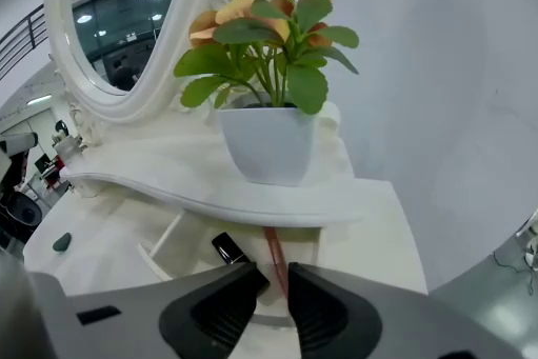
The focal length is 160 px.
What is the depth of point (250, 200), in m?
0.131
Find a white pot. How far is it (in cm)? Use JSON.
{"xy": [270, 142], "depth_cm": 10.3}
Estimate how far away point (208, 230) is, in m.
0.187
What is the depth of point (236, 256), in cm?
16.0
